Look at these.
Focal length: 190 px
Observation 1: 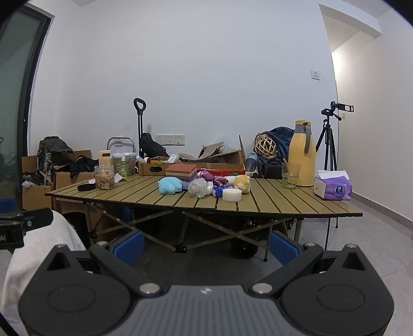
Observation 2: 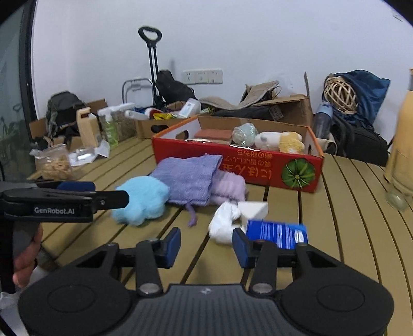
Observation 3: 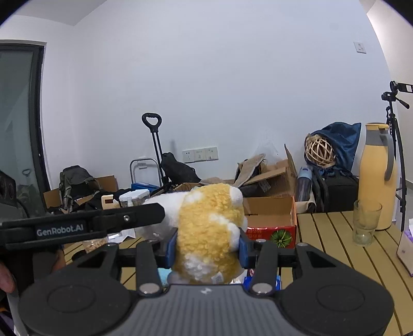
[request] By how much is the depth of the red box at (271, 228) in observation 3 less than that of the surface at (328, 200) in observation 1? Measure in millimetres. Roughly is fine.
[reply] 147 millimetres
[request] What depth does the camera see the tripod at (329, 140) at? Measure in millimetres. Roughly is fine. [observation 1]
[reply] 1163 millimetres
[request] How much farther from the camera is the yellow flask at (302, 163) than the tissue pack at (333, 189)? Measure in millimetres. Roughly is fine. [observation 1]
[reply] 214 millimetres
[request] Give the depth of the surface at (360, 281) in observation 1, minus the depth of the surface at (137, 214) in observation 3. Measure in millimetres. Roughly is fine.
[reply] -84 millimetres
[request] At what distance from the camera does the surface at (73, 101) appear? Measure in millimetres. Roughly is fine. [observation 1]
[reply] 1537 millimetres
